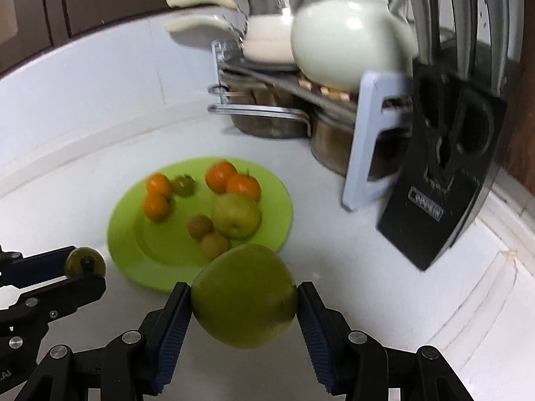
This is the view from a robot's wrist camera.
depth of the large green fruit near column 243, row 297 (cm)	9.9
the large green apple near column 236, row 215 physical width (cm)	5.0
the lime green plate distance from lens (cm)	26.7
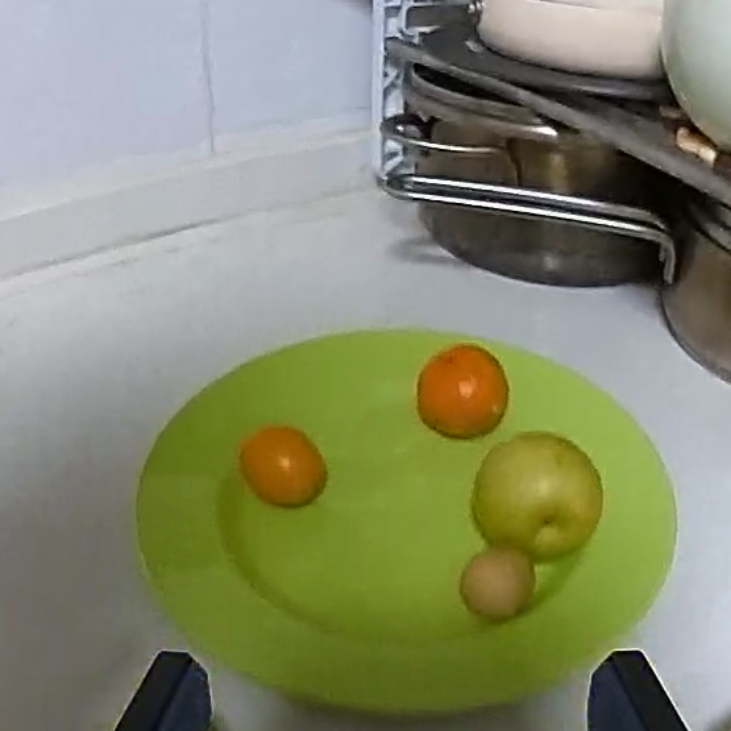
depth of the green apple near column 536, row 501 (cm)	28.9
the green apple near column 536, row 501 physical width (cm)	4.9
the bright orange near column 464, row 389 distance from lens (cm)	35.4
